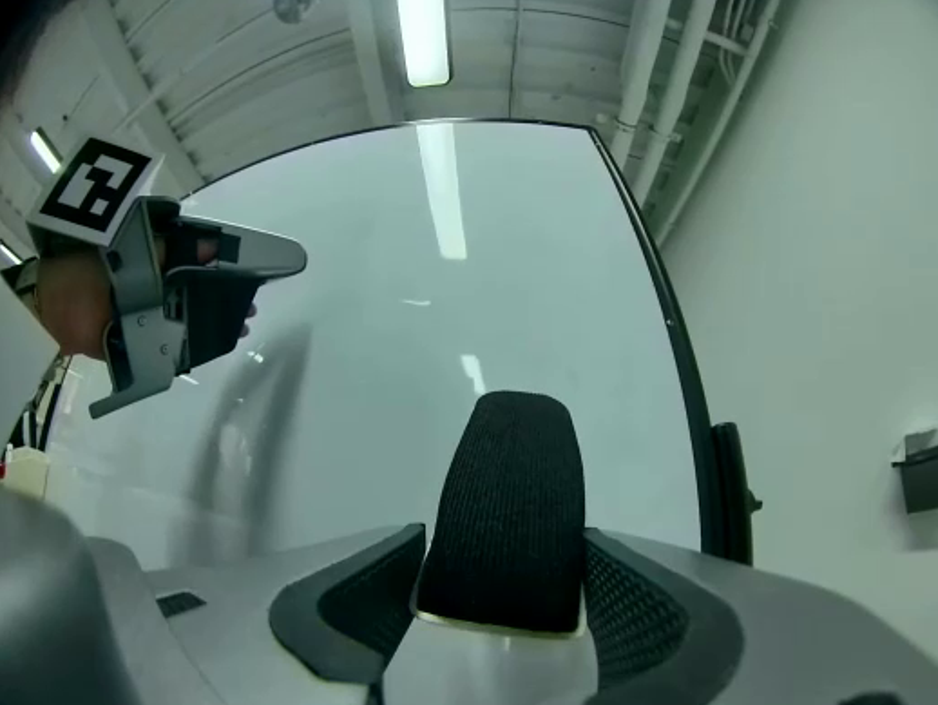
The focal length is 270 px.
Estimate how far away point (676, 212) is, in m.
1.25
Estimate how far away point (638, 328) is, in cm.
21.7
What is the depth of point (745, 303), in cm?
93.0
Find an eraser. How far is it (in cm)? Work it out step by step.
Location: (507, 504)
Endpoints: (440, 501), (584, 522)
Size in the image = sqrt((584 - 440)**2 + (522 - 501)**2) = 146 px
Real size ~ 6.0 cm
Depth = focal length * real size / size in the image = 270 * 6.0 / 146 = 11.1 cm
